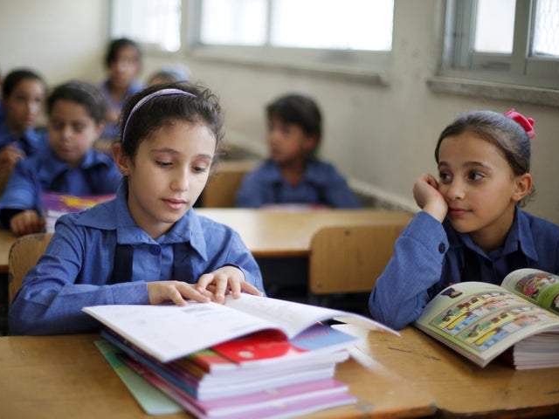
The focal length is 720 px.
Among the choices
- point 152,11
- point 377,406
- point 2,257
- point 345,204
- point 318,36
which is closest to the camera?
point 377,406

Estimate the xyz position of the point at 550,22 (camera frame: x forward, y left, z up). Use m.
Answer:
(2.18, -0.82, 0.56)

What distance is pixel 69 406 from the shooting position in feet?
3.48

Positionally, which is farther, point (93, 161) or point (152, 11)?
point (152, 11)

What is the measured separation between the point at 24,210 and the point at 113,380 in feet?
4.48

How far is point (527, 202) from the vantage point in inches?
85.5

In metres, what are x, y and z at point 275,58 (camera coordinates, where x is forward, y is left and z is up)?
(4.34, 0.02, 0.92)

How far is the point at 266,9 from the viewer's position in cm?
442

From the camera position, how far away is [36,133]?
3525 mm

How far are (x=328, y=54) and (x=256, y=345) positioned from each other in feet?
9.22

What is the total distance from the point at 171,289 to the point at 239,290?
138 mm

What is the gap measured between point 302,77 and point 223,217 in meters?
1.44

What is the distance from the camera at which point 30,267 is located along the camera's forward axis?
1689 millimetres

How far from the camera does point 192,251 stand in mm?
1636

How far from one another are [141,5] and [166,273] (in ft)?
19.5

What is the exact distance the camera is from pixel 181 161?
153 cm

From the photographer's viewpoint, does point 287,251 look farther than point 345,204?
No

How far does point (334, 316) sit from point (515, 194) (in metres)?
0.80

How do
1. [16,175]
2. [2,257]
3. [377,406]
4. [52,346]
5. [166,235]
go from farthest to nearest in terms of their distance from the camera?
[16,175] → [2,257] → [166,235] → [52,346] → [377,406]

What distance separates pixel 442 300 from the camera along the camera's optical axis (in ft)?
5.09

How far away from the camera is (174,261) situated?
63.9 inches

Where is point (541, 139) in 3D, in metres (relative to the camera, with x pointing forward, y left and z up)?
(2.09, -0.76, 0.20)

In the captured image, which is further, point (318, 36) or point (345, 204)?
point (318, 36)
